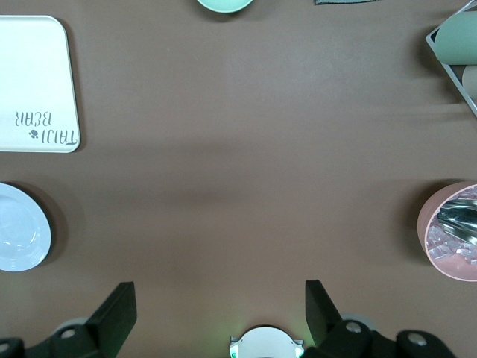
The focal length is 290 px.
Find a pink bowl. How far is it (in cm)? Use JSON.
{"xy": [452, 266], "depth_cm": 58.2}
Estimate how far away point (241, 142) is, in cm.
59.8
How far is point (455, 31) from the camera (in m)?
0.455
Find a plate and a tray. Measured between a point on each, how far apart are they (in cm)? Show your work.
Plate: pixel (25, 233), depth ≈ 67.9 cm
Tray: pixel (39, 117), depth ≈ 61.0 cm
Offset in the image plane ≈ 27.2 cm
Depth offset = 67.9 − 61.0 = 6.9 cm
Total distance = √(offset in the image plane² + depth offset²) = √(27.2² + 6.9²) = 28.1 cm
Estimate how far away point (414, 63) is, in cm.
53.6
